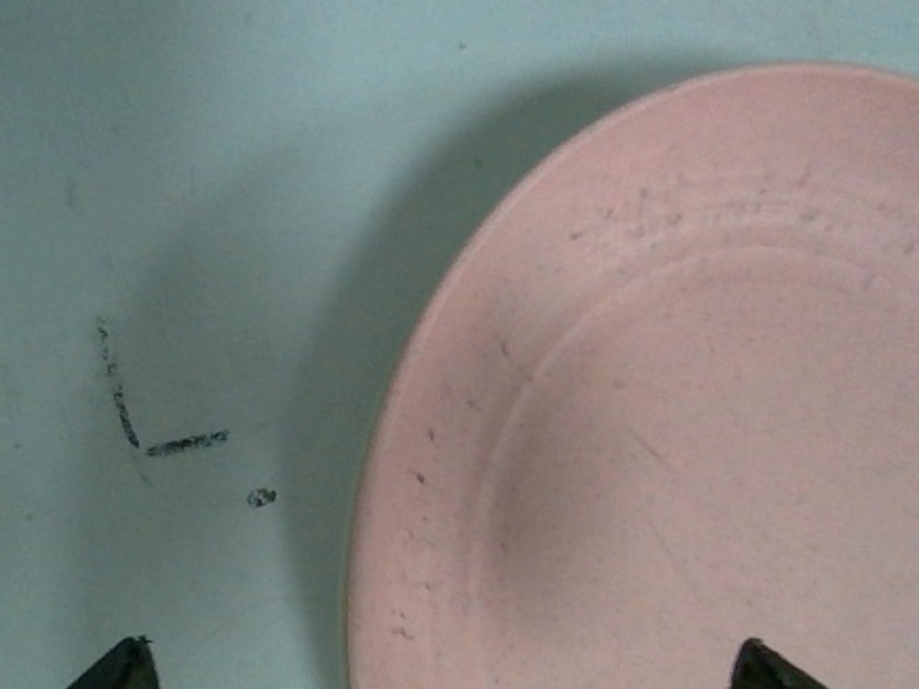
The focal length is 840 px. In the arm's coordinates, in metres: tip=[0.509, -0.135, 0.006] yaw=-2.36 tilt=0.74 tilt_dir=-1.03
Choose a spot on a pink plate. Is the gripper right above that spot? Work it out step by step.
Pink plate: pixel (702, 409)
Going straight down, the gripper lands at: (338, 640)
Error right in the image ≈ 0.085 m
Error up in the image ≈ 0.051 m
Image right, in the arm's axes = (cos(yaw), sin(yaw)) = (cos(-2.36), sin(-2.36)) = (-0.710, -0.704)
Image up, in the arm's axes = (-sin(yaw), cos(yaw)) = (0.704, -0.710)
Move = error right × image right + error up × image up = 0.085 × (-0.710, -0.704) + 0.051 × (0.704, -0.710) = (-0.024, -0.096) m
Goal = tip + move = (0.509, -0.135) + (-0.024, -0.096) = (0.485, -0.231) m
Length of the move = √((-0.024)² + (-0.096)²) = 0.099 m
Lined up (within 0.02 m)? 0.099 ≥ 0.02, so no
